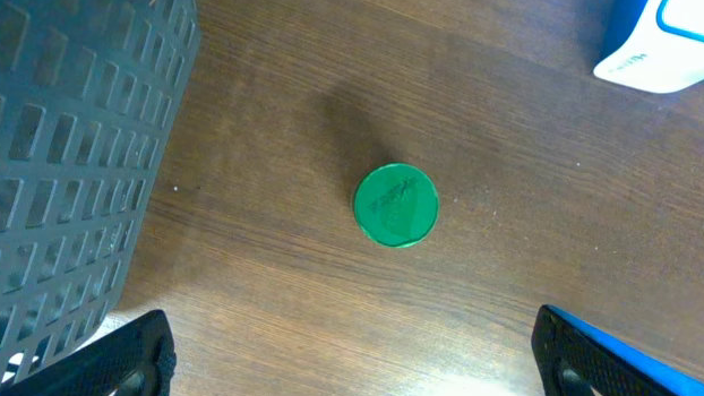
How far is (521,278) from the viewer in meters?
0.372

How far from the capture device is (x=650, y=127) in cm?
37.4

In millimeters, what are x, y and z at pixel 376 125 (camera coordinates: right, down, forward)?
(24, -73, 366)

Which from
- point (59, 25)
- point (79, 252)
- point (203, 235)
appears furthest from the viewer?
point (203, 235)

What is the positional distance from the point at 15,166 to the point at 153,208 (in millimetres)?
194

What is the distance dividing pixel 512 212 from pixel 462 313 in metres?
0.115

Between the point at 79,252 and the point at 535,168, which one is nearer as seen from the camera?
the point at 79,252

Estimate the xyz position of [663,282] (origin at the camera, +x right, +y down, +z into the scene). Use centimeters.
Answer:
(32.6, 8.8, 37.6)

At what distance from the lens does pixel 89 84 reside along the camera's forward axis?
20.6 centimetres

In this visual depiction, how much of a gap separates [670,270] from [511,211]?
0.599 ft

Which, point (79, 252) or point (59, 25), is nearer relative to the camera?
point (59, 25)

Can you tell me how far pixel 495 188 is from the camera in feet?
1.215

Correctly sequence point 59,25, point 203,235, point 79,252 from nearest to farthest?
point 59,25 → point 79,252 → point 203,235

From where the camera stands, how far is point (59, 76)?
180 mm

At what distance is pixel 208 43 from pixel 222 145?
0.331 feet

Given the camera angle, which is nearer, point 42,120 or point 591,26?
point 42,120

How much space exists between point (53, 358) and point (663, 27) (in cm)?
54.4

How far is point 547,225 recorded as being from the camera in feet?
1.220

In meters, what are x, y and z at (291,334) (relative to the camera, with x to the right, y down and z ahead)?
(-0.060, 0.136, 0.365)

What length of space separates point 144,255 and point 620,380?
0.390 meters

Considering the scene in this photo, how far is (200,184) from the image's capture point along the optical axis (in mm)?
362

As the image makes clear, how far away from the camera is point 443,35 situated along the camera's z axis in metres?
0.367

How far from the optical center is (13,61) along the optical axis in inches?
5.96
